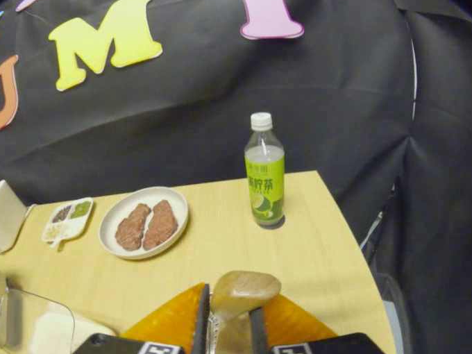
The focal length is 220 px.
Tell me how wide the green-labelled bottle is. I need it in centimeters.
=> approximately 5.8 cm
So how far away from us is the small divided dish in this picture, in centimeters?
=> approximately 49.7 cm
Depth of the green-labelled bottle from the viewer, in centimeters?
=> approximately 32.6 cm
